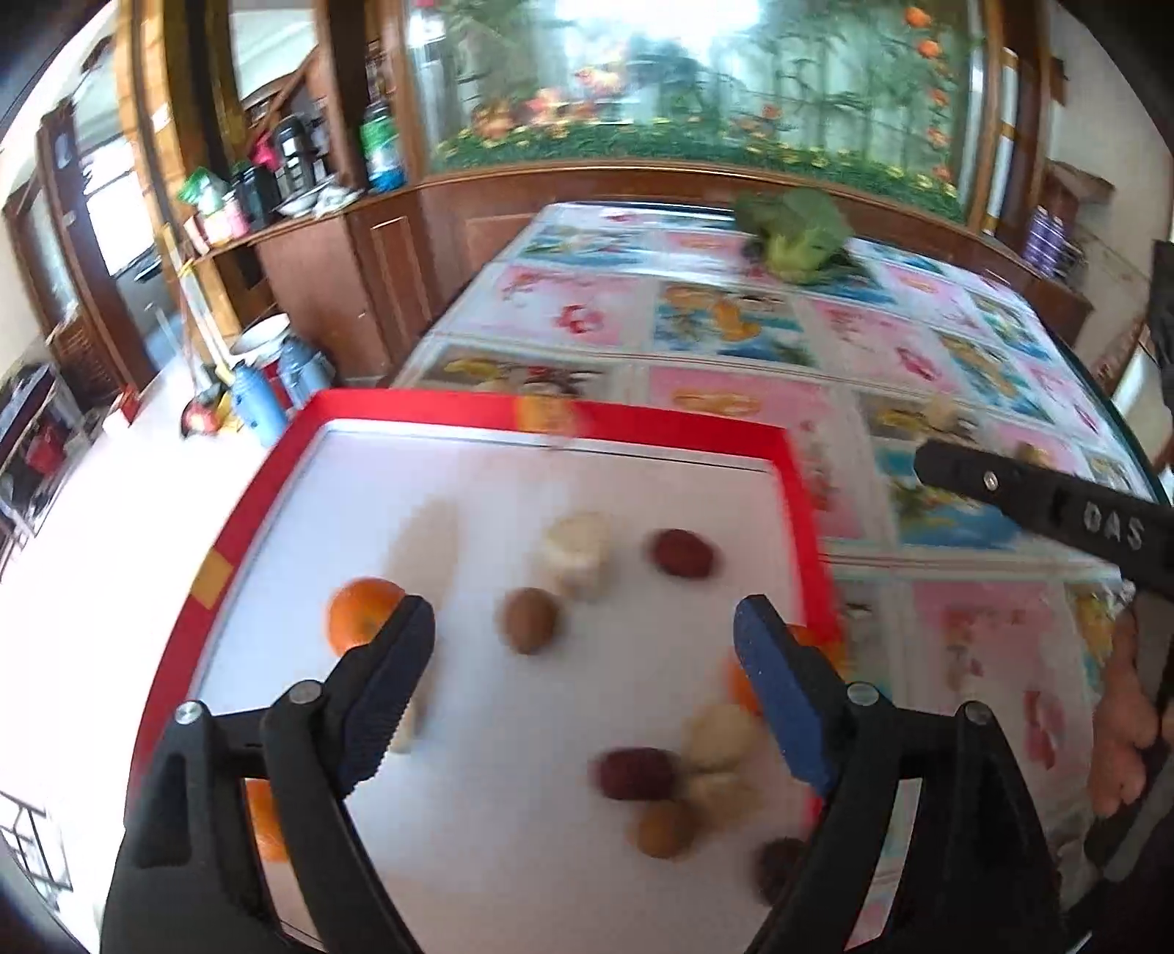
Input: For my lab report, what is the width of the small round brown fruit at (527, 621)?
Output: 0.022 m
